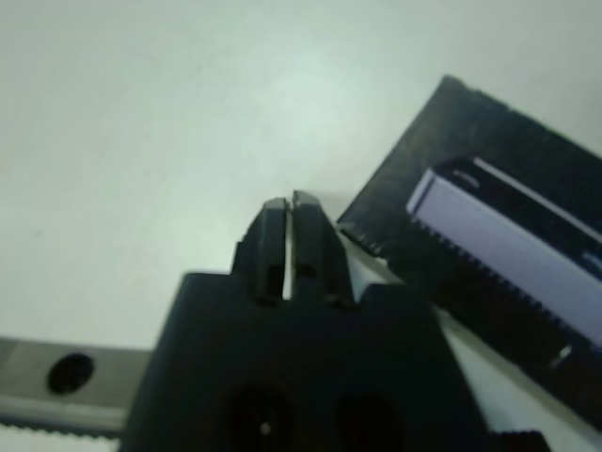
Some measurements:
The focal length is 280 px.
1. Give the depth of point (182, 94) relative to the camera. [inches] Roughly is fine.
6 in
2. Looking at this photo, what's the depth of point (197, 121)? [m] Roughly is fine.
0.14 m
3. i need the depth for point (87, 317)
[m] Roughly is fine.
0.15 m
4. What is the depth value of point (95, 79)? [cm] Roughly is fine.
16 cm
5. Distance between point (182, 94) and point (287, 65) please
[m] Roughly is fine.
0.06 m
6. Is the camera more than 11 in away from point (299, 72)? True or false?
false
